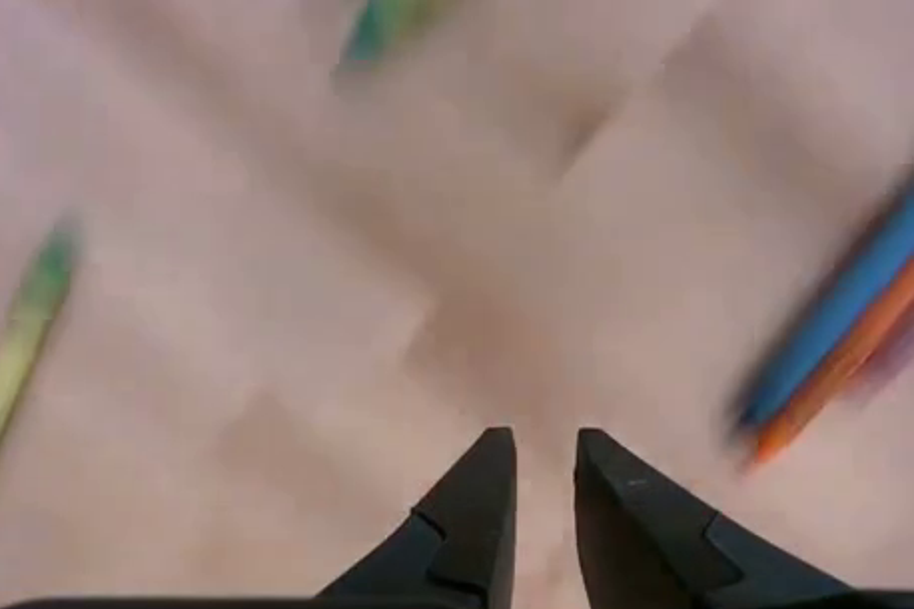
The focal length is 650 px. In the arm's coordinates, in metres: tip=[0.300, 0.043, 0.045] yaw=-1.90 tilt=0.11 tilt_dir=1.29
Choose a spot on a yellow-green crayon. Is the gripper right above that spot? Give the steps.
Yellow-green crayon: at (40, 296)
Going straight down, the gripper lands at: (562, 356)
Error right in the picture ≈ -0.125 m
Error up in the picture ≈ 0.014 m
Picture right, in the arm's axes = (cos(yaw), sin(yaw)) = (cos(-1.90), sin(-1.90)) = (-0.323, -0.946)
Picture up, in the arm's axes = (-sin(yaw), cos(yaw)) = (0.946, -0.323)
Move = error right × picture right + error up × picture up = -0.125 × (-0.323, -0.946) + 0.014 × (0.946, -0.323) = (0.054, 0.114) m
Target = tip + move = (0.300, 0.043) + (0.054, 0.114) = (0.354, 0.157) m
Distance to move = √(0.054² + 0.114²) = 0.126 m
Lined up (within 0.02 m)? 0.126 ≥ 0.02, so no
